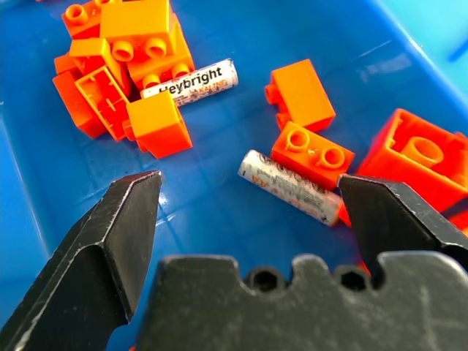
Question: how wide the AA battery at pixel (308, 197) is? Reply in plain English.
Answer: Around 1.3cm, I'd say.

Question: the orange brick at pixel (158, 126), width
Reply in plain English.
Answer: The orange brick at pixel (158, 126): about 2.0cm.

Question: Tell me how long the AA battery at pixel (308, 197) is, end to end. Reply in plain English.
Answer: It comes to about 4.4cm.

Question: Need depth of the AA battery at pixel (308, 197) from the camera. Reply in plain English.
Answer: Around 12.0cm.

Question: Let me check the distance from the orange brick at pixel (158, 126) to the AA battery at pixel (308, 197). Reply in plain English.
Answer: Around 6.7cm.

